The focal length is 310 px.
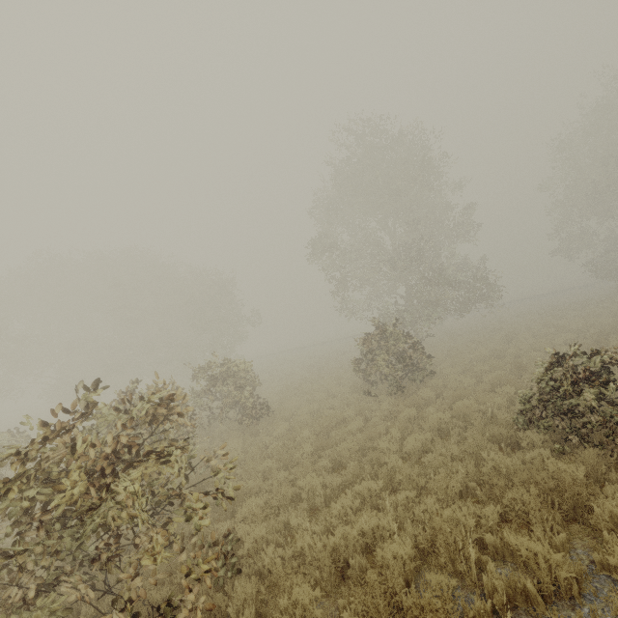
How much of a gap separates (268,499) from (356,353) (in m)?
22.0

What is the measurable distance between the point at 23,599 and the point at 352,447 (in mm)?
6710

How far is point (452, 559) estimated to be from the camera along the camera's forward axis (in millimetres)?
4527

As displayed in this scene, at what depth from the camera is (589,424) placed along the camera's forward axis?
6078 millimetres

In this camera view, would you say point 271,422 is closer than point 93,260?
Yes

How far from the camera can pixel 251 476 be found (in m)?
8.55

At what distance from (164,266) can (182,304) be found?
512cm

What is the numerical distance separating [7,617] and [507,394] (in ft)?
40.2

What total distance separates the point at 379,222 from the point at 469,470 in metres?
22.1

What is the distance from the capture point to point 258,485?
25.5 feet

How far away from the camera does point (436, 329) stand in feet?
95.0

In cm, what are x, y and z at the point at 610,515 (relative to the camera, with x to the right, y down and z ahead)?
(441, 301, 451)

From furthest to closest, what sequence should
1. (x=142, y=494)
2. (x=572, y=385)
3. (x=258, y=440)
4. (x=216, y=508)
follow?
(x=258, y=440), (x=216, y=508), (x=572, y=385), (x=142, y=494)

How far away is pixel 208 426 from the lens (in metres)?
13.7

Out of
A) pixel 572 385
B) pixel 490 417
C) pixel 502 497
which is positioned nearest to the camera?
pixel 502 497

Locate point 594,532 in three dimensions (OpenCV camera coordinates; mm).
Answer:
(4321, 3385, 4680)

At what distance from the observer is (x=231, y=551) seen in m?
5.73

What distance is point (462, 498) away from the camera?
6.20m

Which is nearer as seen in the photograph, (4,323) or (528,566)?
(528,566)

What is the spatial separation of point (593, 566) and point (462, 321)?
33.5 metres

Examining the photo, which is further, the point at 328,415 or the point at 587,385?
the point at 328,415

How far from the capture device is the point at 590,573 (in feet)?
13.1
